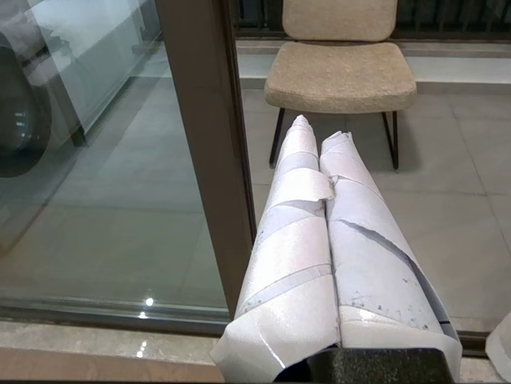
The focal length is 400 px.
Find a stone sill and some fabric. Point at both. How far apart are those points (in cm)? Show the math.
Stone sill: pixel (462, 50), depth ≈ 220.2 cm
Fabric: pixel (354, 79), depth ≈ 174.7 cm
Difference in the image plane ≈ 74.1 cm
Depth difference = 220.2 − 174.7 = 45.5 cm
Distance = √(difference in the image plane² + depth difference²) = √(74.1² + 45.5²) = 87.0 cm
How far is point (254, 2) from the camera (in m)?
2.27
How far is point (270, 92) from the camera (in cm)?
172.1
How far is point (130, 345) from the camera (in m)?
1.23
